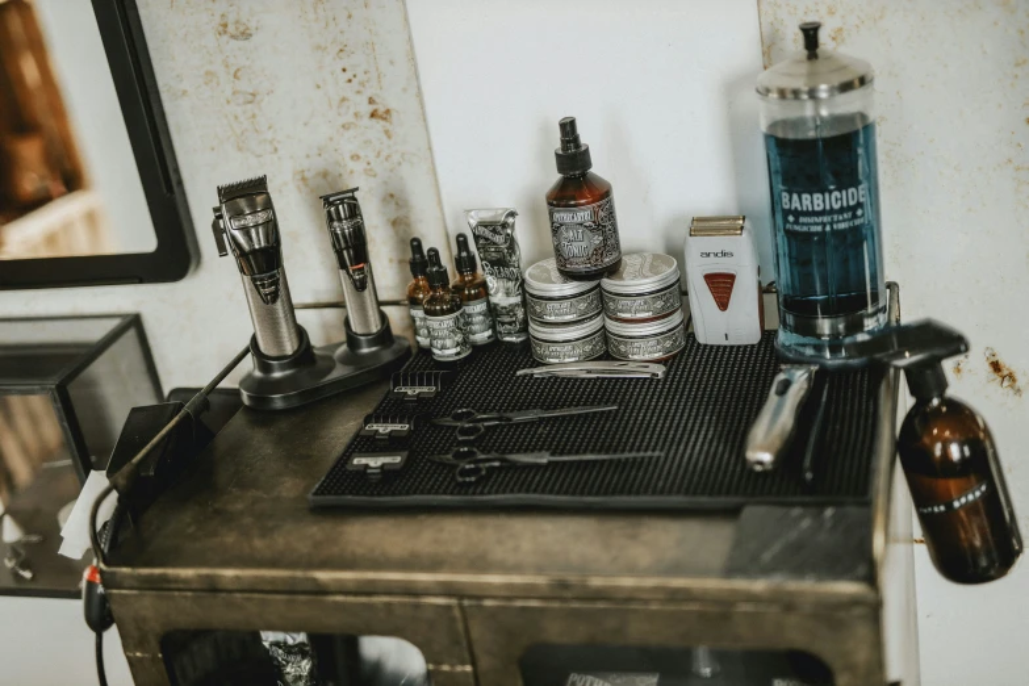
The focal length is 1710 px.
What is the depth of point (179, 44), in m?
1.592
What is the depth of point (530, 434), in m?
1.386
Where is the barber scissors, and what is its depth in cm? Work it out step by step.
Pixel: (490, 461)
Edges: (430, 459), (661, 454)
Size in pixels = √((661 − 430)² + (459 − 454)²) = 231 px
Physical size ≈ 18.3 cm
Depth = focal length × physical size / size in pixels = 1710 × 18.3 / 231 = 135.5 cm
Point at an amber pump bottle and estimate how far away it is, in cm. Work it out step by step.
Pixel: (949, 460)
Edges: (912, 323), (986, 581)
Size in pixels = √((986 − 912)² + (581 − 323)²) = 268 px
Physical size ≈ 20.5 cm
Depth = focal length × physical size / size in pixels = 1710 × 20.5 / 268 = 130.8 cm
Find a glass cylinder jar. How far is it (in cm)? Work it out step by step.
Pixel: (823, 199)
Edges: (815, 22), (831, 362)
Size in pixels = √((831 − 815)² + (362 − 22)²) = 340 px
Physical size ≈ 27.0 cm
Depth = focal length × physical size / size in pixels = 1710 × 27.0 / 340 = 135.8 cm
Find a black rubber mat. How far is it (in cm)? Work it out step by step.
Pixel: (641, 423)
Edges: (342, 455), (874, 427)
Size in pixels = √((874 − 342)² + (455 − 427)²) = 533 px
Physical size ≈ 42.3 cm
Depth = focal length × physical size / size in pixels = 1710 × 42.3 / 533 = 135.7 cm
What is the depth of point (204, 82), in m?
1.603
